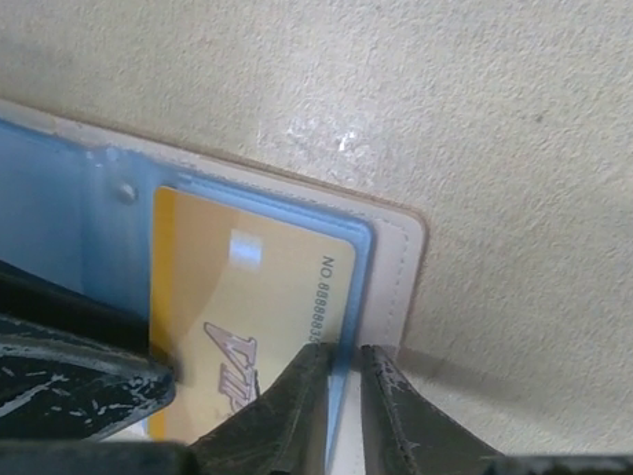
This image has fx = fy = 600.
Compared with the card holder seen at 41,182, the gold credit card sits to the right in the photo.
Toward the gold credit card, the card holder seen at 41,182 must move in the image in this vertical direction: down.
